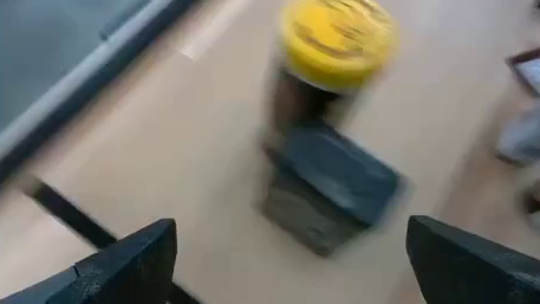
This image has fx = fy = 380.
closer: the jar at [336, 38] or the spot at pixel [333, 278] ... jar at [336, 38]
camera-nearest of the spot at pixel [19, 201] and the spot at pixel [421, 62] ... spot at pixel [19, 201]
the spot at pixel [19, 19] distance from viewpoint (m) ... 1.385
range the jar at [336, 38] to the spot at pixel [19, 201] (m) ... 0.356
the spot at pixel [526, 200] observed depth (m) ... 0.423
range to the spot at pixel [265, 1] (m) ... 0.503
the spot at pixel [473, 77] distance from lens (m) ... 0.488
